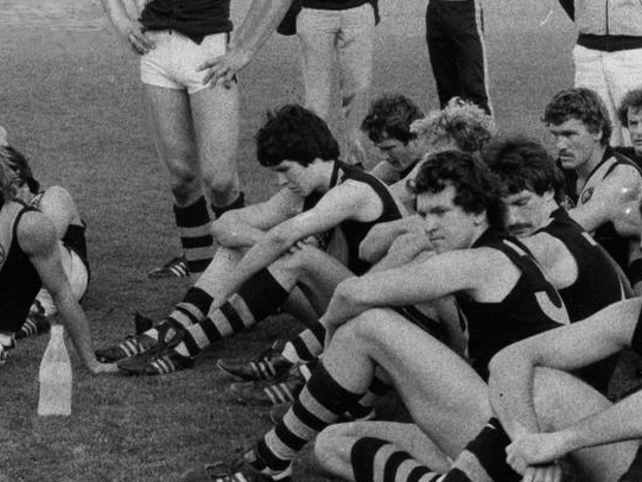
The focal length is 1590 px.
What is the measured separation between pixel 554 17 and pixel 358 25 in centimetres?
1668

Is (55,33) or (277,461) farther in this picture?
(55,33)

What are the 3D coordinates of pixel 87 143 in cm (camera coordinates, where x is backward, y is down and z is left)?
(-1428, -88, 211)

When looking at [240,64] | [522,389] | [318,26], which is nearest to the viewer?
[522,389]

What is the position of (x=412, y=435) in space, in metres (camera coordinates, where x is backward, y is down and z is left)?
(-5.52, 0.66, -0.31)

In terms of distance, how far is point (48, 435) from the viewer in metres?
6.16

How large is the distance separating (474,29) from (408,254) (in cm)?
646

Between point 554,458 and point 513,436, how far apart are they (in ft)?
0.54

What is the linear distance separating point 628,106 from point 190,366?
2.33m

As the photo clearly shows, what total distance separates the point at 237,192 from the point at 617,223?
2440mm

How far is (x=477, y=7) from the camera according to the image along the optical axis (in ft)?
40.6

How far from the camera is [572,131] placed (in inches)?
275

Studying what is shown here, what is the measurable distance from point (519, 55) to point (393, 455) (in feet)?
53.4

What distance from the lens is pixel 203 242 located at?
892cm

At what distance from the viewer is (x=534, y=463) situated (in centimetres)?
445

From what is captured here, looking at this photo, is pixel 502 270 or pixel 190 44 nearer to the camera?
pixel 502 270

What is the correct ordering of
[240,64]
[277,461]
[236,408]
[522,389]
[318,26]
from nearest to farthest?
1. [522,389]
2. [277,461]
3. [236,408]
4. [240,64]
5. [318,26]

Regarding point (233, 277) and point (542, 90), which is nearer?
point (233, 277)

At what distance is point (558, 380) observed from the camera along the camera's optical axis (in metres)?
4.70

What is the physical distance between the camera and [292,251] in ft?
22.2

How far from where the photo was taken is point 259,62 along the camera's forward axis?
21.2 metres

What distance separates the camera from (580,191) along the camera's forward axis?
7071mm

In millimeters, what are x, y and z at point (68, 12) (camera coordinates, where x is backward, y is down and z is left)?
(-31445, -4565, 5048)
